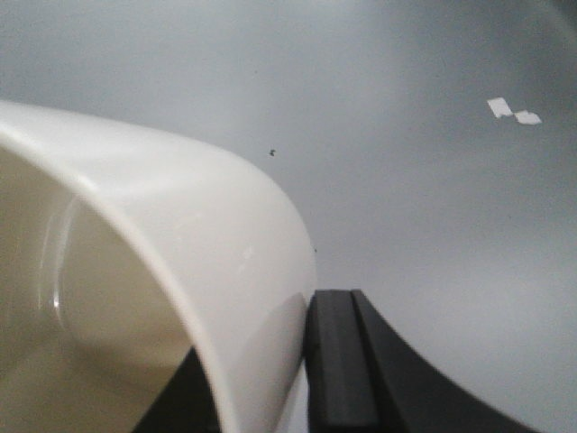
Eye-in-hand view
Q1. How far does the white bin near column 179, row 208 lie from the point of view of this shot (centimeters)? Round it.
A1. 9 cm.

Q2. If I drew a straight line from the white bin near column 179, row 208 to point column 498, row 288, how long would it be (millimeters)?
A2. 1100 mm.

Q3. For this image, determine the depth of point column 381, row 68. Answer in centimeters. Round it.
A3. 101 cm.

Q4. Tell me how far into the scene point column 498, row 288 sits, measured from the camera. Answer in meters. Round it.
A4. 1.04 m.

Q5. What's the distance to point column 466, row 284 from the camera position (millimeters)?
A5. 1063 mm.

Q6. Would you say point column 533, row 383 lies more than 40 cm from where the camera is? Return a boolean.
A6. True

